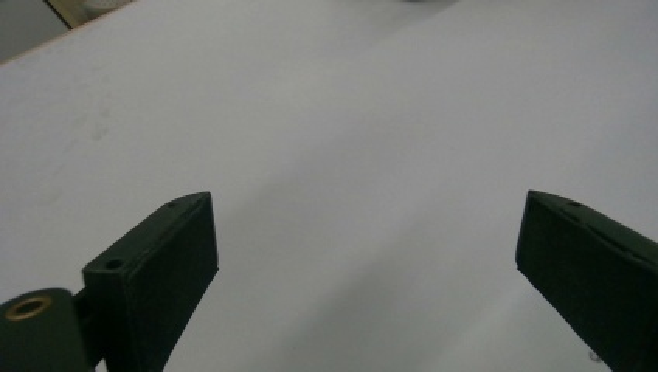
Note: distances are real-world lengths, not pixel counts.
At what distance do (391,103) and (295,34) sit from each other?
113 mm

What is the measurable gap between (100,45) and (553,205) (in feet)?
1.26

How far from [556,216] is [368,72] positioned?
175 mm

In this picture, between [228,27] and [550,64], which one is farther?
[228,27]

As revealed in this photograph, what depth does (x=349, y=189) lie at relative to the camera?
0.598ft

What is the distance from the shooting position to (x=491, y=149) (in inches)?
7.10

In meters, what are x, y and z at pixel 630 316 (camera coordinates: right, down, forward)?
(0.058, 0.025, 0.064)

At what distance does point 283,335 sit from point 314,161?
9.5 centimetres

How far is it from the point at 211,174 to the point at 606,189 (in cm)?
20.8

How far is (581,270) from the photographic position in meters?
0.07

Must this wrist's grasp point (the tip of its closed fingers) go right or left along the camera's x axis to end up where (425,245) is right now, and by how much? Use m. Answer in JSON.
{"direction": "right", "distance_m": 0.036}

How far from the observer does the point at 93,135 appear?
246 millimetres

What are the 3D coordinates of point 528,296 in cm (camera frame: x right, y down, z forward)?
(8.2, 4.6, 13.9)

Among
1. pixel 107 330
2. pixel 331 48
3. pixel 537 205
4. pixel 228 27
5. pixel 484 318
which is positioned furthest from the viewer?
pixel 228 27

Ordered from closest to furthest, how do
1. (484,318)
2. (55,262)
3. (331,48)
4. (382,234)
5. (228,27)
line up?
(484,318) < (382,234) < (55,262) < (331,48) < (228,27)

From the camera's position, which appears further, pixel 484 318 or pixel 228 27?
pixel 228 27

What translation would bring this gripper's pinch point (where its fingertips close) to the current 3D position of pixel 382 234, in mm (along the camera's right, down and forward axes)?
(16, 16, 51)

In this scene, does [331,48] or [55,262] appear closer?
[55,262]

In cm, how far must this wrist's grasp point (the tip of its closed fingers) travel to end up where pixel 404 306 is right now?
5.9

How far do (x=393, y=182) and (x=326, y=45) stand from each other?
0.13 m

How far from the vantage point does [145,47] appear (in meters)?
0.30

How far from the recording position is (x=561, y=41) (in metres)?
0.22

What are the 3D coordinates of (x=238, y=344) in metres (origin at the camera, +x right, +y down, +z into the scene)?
(-0.040, 0.070, 0.148)

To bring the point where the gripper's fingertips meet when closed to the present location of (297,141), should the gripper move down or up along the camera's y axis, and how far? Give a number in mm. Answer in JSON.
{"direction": "up", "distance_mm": 35}

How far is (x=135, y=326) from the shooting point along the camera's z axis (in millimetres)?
62

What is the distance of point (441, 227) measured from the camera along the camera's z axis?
0.16 meters

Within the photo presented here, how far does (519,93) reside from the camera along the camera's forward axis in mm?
198
